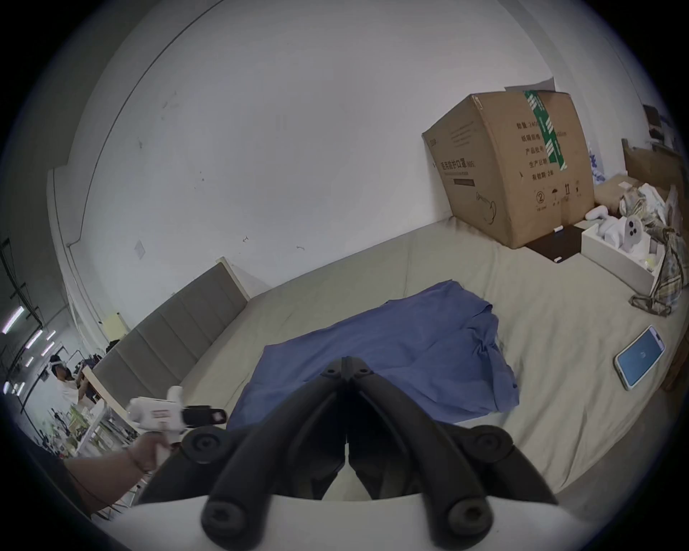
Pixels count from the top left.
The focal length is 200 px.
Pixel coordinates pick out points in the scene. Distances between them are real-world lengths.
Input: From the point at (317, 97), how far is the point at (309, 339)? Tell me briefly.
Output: 121.9 cm
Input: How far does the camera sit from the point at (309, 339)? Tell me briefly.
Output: About 60.5 cm from the camera.
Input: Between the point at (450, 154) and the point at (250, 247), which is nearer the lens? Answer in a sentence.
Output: That would be the point at (450, 154).
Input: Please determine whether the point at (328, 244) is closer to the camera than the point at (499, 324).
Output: No.
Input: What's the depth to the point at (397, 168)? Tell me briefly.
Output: Roughly 98.9 cm.
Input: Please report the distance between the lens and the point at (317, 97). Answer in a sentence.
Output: It's about 84.5 cm away.
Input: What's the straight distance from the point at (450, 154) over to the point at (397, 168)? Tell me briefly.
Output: Roughly 34.0 cm in a straight line.
